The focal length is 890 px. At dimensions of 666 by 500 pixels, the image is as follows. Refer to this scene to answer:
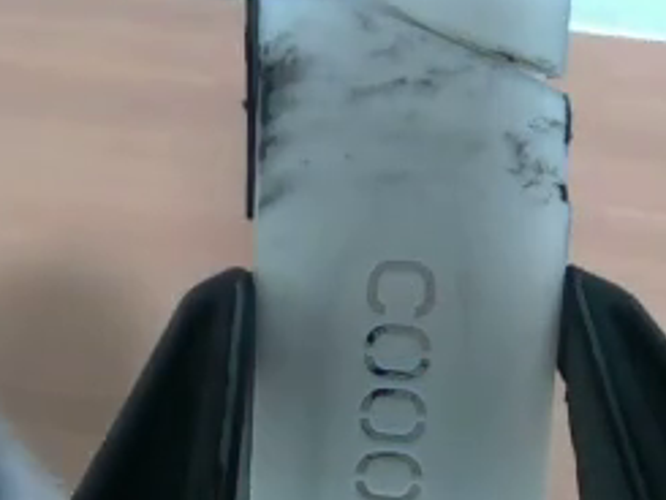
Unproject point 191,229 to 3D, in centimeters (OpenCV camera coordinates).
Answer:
(-9.1, -1.2, 58.1)

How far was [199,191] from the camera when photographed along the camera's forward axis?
0.598 metres

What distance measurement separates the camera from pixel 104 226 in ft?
1.934

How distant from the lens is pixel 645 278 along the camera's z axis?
523mm

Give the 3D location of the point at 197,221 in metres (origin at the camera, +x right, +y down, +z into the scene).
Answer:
(-0.088, -0.017, 0.585)

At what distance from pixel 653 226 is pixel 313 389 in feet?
1.510

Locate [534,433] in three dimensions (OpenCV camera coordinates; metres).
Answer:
(0.029, 0.027, 0.126)

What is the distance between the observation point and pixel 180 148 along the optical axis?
61.0cm

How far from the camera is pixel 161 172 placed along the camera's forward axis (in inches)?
23.98

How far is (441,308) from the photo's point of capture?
12.3cm

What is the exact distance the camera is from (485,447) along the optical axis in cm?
12.5

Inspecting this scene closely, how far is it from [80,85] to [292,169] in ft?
1.800

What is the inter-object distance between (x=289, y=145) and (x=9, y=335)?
1.540 ft

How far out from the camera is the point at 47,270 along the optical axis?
0.572m

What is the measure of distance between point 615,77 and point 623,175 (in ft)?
0.213

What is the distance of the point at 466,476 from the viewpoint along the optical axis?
0.412ft
